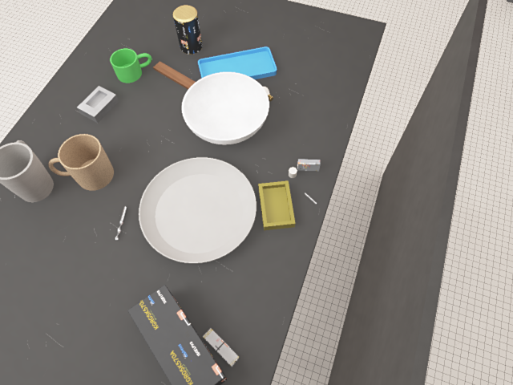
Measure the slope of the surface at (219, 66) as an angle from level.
about 0 degrees
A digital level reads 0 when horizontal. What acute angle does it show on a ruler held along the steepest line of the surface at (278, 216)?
about 0 degrees
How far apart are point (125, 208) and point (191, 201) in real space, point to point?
about 16 cm
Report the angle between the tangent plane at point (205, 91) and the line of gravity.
about 33 degrees
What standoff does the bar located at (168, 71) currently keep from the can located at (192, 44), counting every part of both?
about 7 cm
